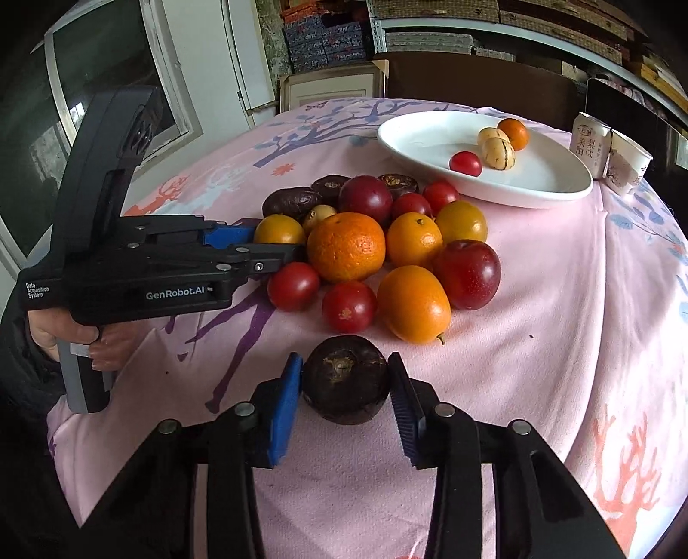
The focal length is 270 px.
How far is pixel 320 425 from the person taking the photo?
4.55 inches

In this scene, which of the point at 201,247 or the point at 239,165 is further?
the point at 239,165

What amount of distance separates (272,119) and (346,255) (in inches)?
22.28

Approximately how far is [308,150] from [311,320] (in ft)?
0.92

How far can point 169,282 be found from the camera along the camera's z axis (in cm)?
9.0

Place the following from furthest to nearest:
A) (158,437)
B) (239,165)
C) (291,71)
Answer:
(291,71), (239,165), (158,437)

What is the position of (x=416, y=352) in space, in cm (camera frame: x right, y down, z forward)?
(3.6, 3.1, 13.1)

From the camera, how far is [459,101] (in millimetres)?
818

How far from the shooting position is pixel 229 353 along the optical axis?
0.488 feet

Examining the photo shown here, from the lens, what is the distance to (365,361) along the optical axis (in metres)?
0.11

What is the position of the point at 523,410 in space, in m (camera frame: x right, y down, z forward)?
(0.087, 0.057, 0.099)

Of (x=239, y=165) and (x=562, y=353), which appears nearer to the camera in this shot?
(x=562, y=353)

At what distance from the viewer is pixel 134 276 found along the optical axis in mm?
81

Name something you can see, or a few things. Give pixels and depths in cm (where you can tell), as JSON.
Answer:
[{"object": "dark chestnut", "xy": [346, 379], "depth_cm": 10.7}, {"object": "paper cup", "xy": [628, 164]}, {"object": "can", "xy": [590, 144]}]

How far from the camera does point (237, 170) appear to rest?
1.100ft

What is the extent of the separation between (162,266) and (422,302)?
0.383ft

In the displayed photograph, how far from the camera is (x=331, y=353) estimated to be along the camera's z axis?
116 millimetres

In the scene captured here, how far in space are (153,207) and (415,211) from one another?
398mm
